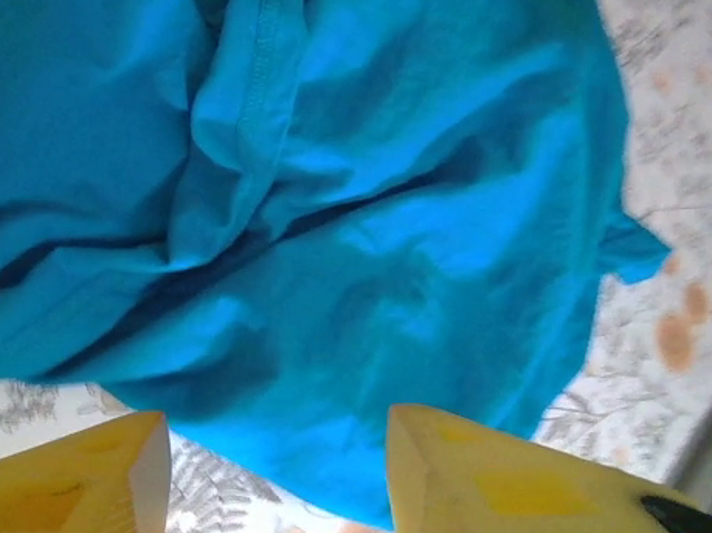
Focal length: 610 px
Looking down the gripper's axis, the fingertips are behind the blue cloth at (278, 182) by 0.168 m.
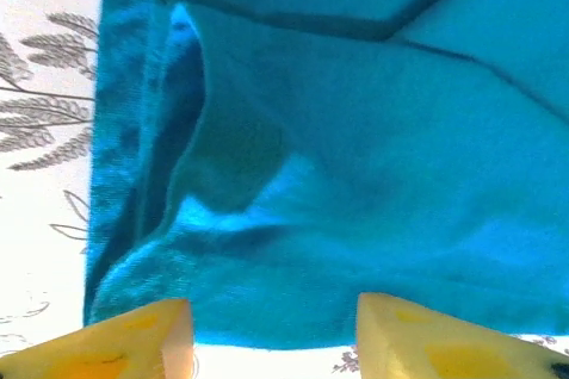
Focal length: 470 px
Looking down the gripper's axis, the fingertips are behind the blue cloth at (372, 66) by 0.051 m.
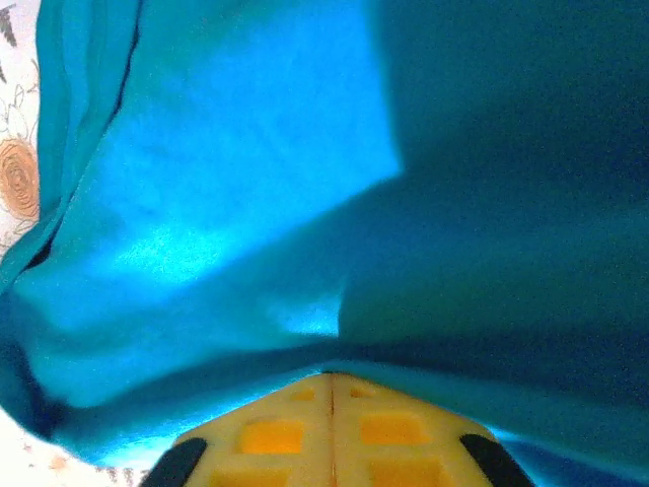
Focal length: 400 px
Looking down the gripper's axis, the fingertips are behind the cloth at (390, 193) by 0.020 m.
